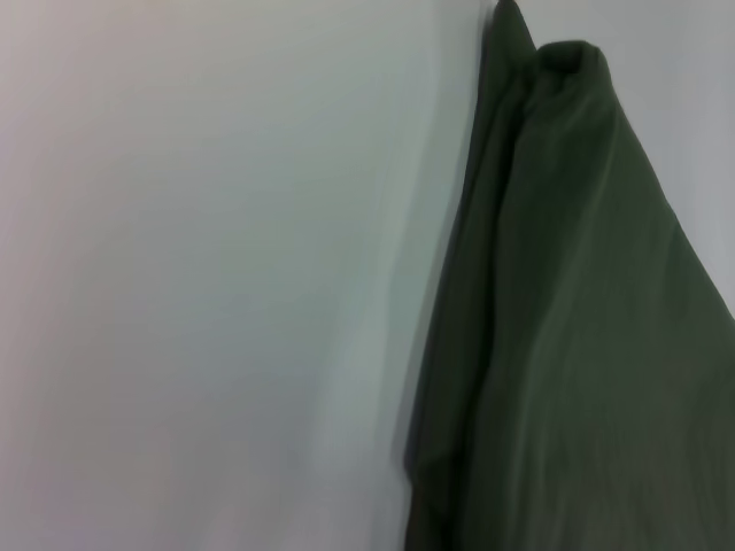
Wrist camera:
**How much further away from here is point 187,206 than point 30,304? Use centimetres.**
2.7 cm.

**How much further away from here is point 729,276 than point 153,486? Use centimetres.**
41.1 cm.

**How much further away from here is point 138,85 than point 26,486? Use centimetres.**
2.6 cm.

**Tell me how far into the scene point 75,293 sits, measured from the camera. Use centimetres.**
12.5 cm.

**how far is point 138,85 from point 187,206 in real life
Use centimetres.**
2.6 cm.

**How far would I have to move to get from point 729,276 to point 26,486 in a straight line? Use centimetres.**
54.7 cm.

